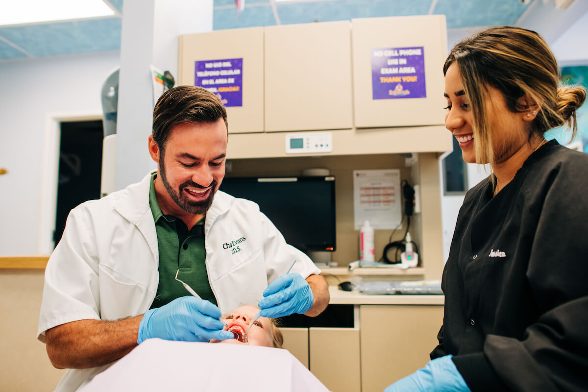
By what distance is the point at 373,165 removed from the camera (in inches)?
83.4

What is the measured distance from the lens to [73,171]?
11.9 ft

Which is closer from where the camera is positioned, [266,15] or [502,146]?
[502,146]

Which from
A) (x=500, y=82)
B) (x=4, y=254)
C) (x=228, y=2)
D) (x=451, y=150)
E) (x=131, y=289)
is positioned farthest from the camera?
(x=4, y=254)

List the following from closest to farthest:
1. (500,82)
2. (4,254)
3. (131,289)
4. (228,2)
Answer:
(500,82) < (131,289) < (228,2) < (4,254)

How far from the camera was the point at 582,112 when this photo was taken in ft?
8.80

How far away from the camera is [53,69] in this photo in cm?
357

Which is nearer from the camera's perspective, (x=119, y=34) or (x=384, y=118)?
(x=384, y=118)

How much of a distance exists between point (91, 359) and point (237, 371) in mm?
437

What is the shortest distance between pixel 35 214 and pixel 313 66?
311 cm

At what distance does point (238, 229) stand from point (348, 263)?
0.97 meters

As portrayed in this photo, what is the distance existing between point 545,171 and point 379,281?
1.27 m

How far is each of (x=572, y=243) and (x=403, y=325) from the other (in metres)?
1.06

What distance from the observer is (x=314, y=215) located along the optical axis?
2012 mm

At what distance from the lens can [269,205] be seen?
6.64ft

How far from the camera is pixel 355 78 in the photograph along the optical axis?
1.84 meters

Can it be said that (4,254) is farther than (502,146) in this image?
Yes

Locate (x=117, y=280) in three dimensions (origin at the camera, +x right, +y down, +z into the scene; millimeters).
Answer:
(-531, 254, 1077)

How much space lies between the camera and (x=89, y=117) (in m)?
3.47

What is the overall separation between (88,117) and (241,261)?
9.86 ft

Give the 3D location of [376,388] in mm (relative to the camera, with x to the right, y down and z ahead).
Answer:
(358, 840, 1564)

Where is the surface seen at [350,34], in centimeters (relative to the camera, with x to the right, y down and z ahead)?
(30, -85, 187)

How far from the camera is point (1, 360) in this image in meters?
1.46
